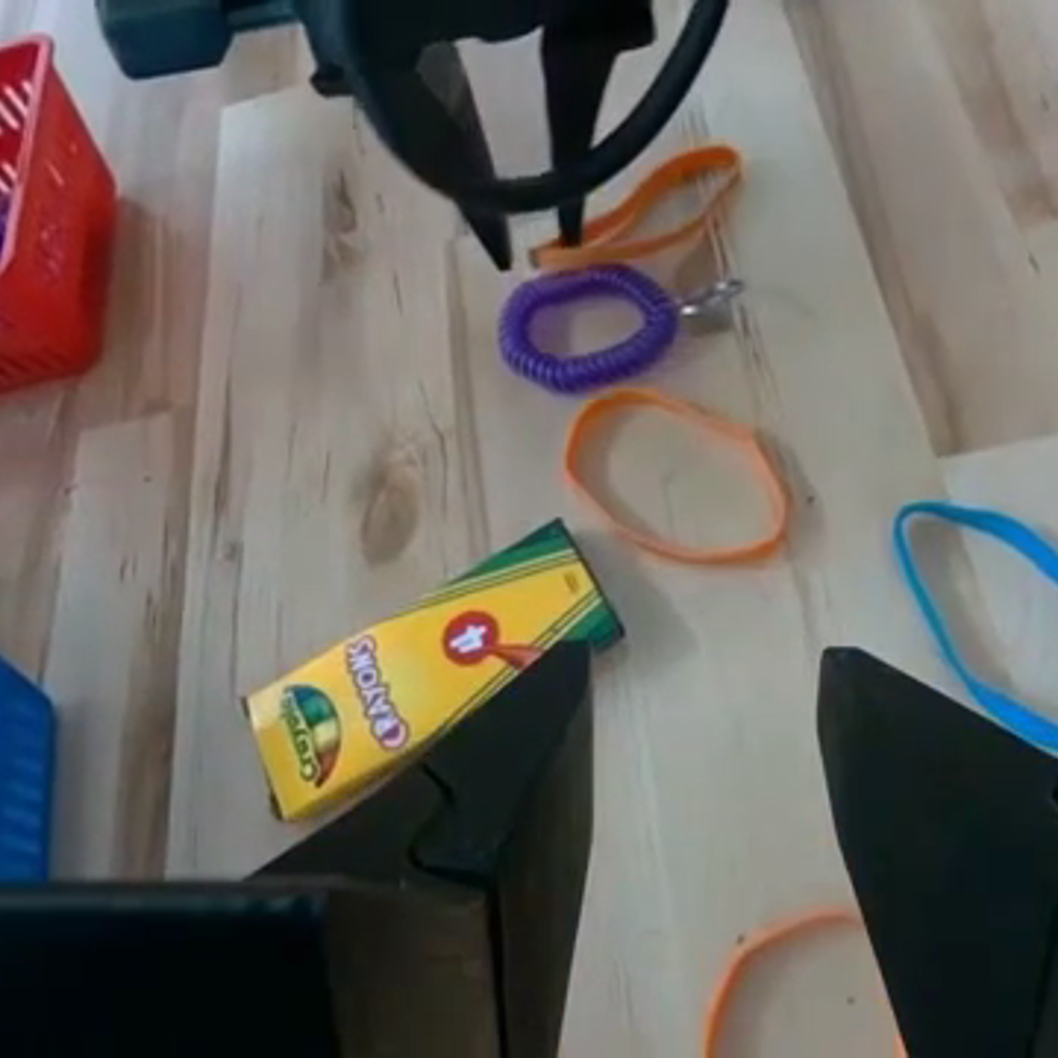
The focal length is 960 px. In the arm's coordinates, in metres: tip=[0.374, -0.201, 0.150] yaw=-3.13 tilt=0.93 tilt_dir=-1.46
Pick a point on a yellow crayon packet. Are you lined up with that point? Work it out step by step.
Yellow crayon packet: pixel (430, 668)
Going straight down, the gripper lands at: (739, 924)
Gap right in the image ≈ -0.074 m
Gap up in the image ≈ 0.061 m
Image right, in the arm's axes = (cos(yaw), sin(yaw)) = (cos(-3.13), sin(-3.13)) = (-1.000, -0.012)
Image up, in the arm's axes = (-sin(yaw), cos(yaw)) = (0.012, -1.000)
Move = gap right × image right + gap up × image up = -0.074 × (-1.000, -0.012) + 0.061 × (0.012, -1.000) = (0.075, -0.060) m
Goal = tip + move = (0.374, -0.201) + (0.075, -0.060) = (0.449, -0.261) m
Length of the move = √(0.075² + (-0.060)²) = 0.096 m
Lined up (within 0.02 m)? 0.096 ≥ 0.02, so no
